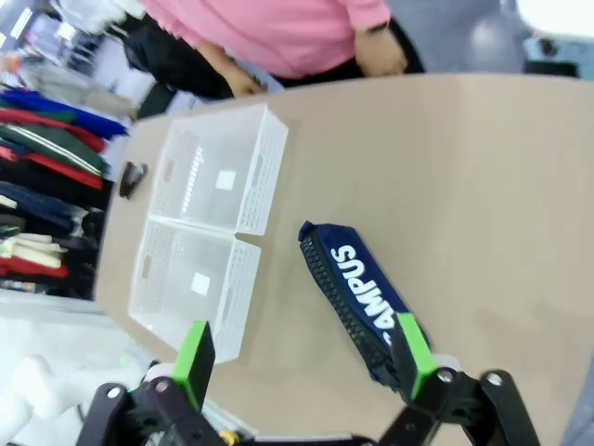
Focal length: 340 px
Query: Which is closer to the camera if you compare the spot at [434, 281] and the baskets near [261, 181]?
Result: The spot at [434, 281]
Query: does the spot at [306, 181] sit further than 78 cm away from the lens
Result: No
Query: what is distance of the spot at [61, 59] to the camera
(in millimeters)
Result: Roughly 3653 mm
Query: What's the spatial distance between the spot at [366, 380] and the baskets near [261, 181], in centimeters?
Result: Roughly 33.5 cm
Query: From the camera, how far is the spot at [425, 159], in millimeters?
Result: Roughly 420 mm
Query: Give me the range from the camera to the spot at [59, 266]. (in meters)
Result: Roughly 1.774 m
